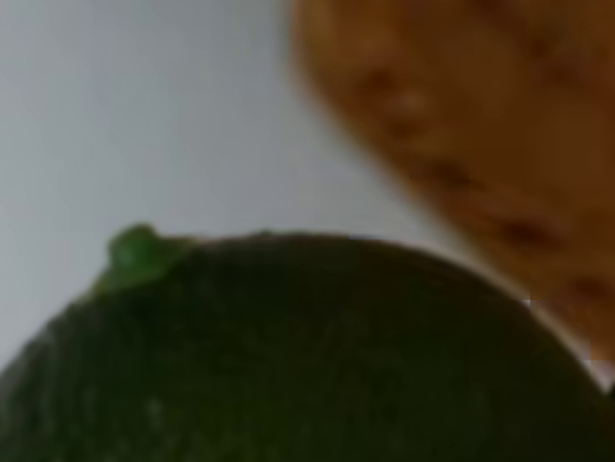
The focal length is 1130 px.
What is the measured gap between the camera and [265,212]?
0.765 feet

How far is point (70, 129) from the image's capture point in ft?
0.737

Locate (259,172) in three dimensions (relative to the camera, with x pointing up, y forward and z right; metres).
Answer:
(0.012, 0.232, -0.010)

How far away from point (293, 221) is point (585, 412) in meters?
0.147

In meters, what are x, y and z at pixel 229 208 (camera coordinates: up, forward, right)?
(0.005, 0.232, -0.016)

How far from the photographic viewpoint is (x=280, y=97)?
23.2cm

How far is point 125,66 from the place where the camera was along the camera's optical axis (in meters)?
0.226

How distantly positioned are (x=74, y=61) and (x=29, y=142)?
0.018 meters

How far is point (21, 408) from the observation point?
3.43 inches

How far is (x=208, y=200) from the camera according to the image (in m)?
0.231

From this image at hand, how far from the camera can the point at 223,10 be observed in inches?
8.98

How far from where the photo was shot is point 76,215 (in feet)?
0.742

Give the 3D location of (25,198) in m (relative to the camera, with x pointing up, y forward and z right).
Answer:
(0.006, 0.224, -0.056)

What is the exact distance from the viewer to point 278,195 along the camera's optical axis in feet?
0.765
